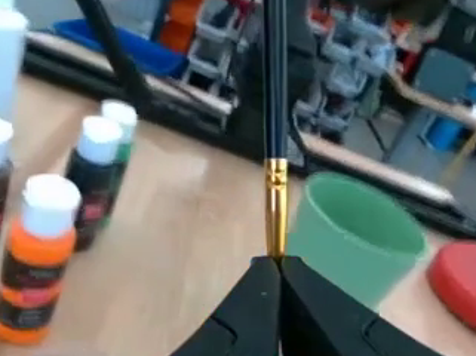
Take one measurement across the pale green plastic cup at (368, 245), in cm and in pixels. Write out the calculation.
Real size: about 7.3 cm
Edge pixels: (301, 200), (406, 270)
Apparent size = sqrt((406 - 301)^2 + (270 - 200)^2) = 126 px
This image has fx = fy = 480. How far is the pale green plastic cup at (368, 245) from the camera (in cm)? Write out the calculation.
Distance = focal length * real size / apparent size = 480 * 7.3 / 126 = 27.8 cm
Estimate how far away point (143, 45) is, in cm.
215.7
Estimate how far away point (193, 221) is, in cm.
45.0
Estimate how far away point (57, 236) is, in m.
0.245
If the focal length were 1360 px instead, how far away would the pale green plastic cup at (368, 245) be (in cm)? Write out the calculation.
Distance = focal length * real size / apparent size = 1360 * 7.3 / 126 = 78.8 cm
